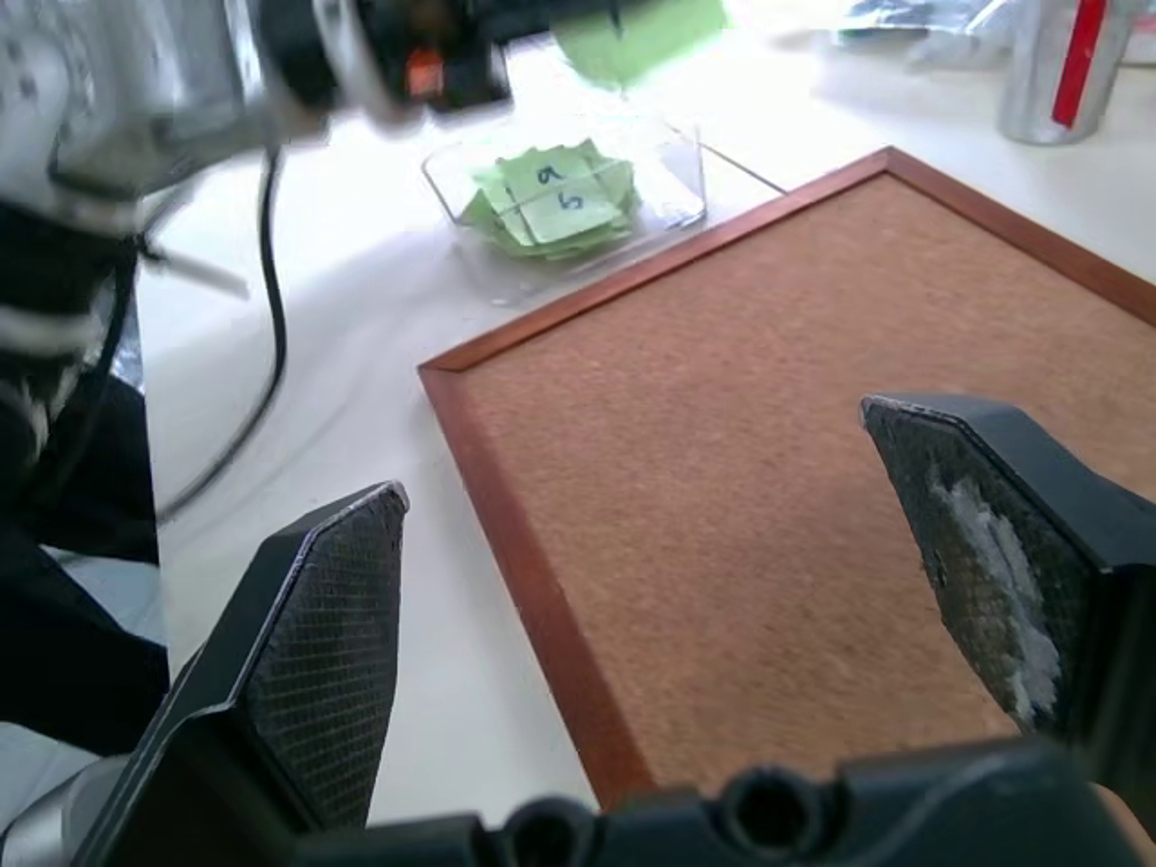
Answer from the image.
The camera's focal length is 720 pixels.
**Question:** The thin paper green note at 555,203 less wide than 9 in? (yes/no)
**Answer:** yes

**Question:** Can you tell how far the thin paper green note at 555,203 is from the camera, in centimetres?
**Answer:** 41.0 cm

